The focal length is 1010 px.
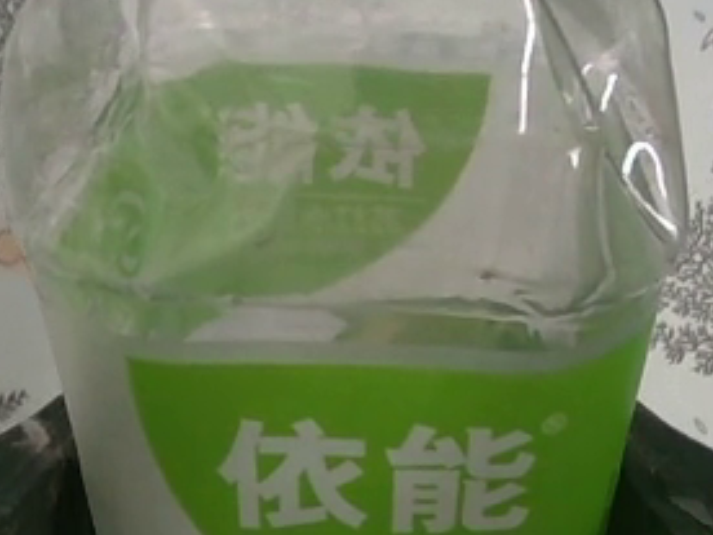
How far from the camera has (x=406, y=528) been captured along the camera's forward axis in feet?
0.289

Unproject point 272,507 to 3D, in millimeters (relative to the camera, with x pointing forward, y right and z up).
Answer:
(87, -7, -20)

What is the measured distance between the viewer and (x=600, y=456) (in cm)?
9.0

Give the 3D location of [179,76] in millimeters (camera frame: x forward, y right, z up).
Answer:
(78, -14, 15)

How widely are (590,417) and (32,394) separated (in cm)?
16.6

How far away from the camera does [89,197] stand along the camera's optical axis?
0.079 m

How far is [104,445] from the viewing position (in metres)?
0.089

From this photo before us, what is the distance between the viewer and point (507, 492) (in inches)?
3.41

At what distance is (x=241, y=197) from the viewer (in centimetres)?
7.6

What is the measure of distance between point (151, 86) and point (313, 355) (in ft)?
0.080

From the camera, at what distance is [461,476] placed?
0.085 meters

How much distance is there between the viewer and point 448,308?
7.6 centimetres

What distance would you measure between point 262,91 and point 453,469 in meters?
0.035

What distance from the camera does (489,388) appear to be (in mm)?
80

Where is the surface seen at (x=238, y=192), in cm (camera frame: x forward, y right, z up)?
(7.6, -0.9, 0.6)

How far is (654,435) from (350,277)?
0.151ft

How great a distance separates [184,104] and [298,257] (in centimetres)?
1.5

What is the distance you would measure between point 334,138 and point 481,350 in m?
0.020
